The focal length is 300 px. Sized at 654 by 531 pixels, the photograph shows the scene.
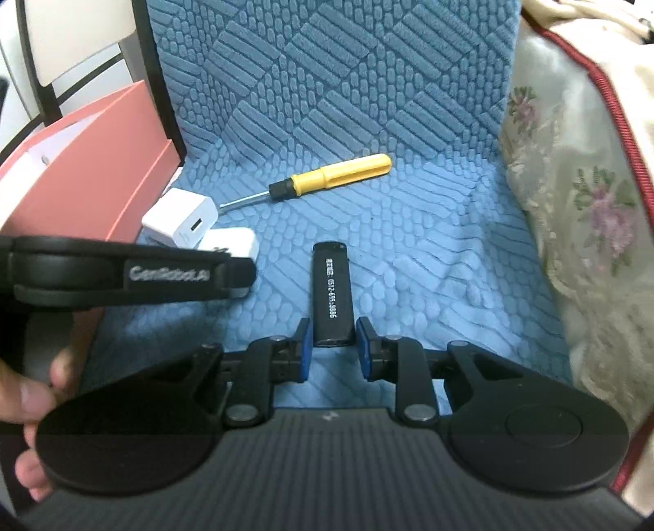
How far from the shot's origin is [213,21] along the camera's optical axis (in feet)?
0.689

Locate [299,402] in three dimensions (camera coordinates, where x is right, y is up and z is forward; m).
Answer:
(-0.018, -0.085, 0.158)

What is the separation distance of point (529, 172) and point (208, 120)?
1.056 feet

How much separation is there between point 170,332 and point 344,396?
0.423 feet

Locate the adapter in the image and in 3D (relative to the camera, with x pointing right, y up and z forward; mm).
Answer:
[180, 219], at (-123, 27, 226)

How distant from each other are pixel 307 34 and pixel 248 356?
26.1 centimetres

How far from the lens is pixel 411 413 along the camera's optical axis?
56 millimetres

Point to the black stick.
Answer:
(332, 292)

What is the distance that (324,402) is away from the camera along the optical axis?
0.157 m

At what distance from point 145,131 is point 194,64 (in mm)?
88

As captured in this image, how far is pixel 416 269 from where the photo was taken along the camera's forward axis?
0.678ft

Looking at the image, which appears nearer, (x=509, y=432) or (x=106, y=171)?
(x=509, y=432)

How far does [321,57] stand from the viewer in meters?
0.233

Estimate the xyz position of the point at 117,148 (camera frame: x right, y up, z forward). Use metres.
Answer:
(-0.201, 0.098, 0.222)

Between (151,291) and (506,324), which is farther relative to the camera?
(506,324)

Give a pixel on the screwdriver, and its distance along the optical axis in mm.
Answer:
[327,178], 262 mm

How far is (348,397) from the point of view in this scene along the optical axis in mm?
158

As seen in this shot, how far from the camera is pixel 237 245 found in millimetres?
199

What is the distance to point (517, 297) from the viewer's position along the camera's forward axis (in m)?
0.182

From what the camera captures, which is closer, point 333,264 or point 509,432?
point 509,432

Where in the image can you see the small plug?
[231, 243]
